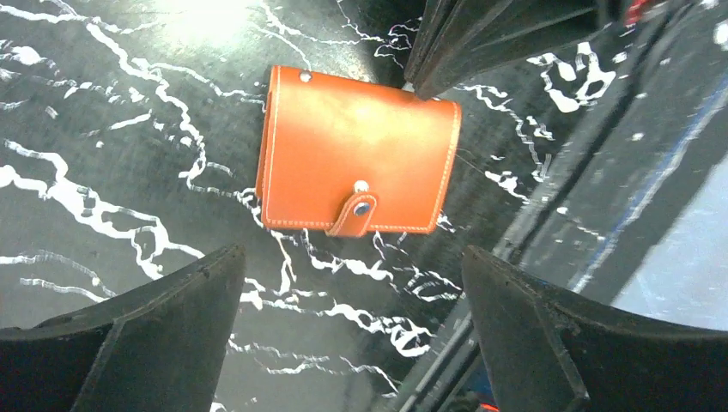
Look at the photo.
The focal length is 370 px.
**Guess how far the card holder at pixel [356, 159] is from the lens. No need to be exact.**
0.20 m, roughly.

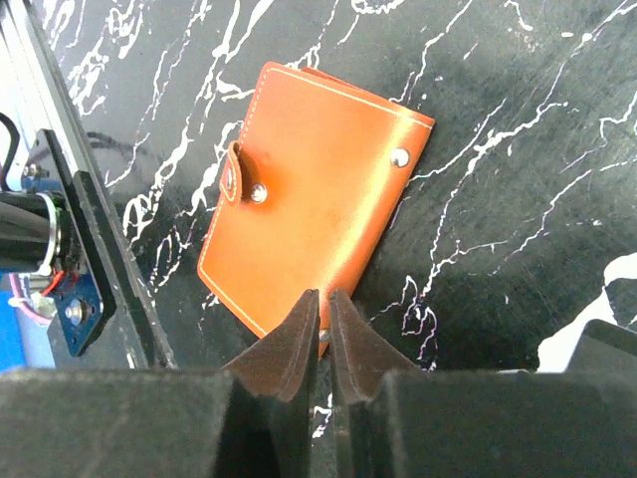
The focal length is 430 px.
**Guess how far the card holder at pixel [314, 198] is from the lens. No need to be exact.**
0.16 m, roughly.

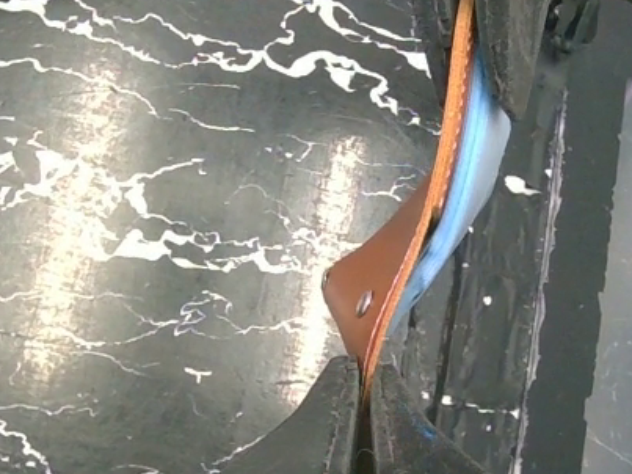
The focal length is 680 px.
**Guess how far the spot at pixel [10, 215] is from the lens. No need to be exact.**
0.41 m, roughly.

